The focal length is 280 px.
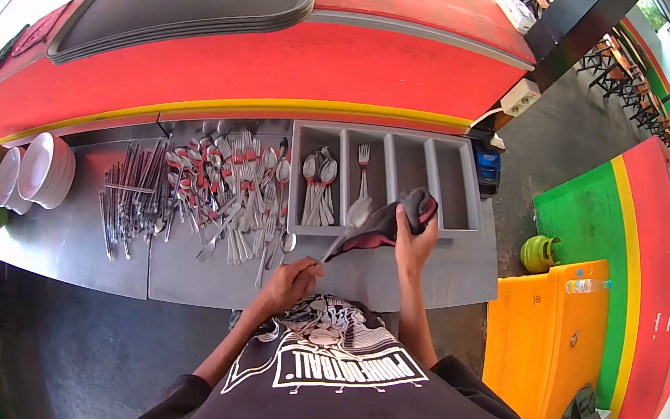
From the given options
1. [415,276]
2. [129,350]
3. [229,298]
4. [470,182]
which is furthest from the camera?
[129,350]

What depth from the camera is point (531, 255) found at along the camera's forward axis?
5.015 feet

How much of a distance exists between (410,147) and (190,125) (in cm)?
64.8

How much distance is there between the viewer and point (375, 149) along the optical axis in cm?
73.8

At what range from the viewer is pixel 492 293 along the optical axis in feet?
2.403

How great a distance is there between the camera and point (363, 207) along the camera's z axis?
1.603 ft

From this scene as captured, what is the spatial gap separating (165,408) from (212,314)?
4.164ft

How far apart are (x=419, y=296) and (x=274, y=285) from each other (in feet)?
0.803

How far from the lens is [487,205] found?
0.784 m

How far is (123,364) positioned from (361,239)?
1.710m

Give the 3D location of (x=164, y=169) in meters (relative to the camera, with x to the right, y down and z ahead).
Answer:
(-0.462, -0.111, 0.649)

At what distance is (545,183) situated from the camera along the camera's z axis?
74.44 inches

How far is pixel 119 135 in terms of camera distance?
2.220ft

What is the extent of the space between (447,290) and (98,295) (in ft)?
6.205

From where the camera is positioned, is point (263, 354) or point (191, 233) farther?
point (191, 233)

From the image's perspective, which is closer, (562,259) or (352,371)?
(352,371)

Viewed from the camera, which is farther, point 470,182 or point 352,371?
point 470,182

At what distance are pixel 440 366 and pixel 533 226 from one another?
193.0 cm

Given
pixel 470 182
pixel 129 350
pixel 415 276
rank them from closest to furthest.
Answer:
1. pixel 415 276
2. pixel 470 182
3. pixel 129 350

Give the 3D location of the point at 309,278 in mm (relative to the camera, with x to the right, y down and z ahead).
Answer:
(-43, 118, 467)

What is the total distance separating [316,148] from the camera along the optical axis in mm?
715

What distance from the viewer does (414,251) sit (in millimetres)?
455

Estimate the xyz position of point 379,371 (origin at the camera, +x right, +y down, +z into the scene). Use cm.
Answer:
(5.2, 18.2, 27.3)
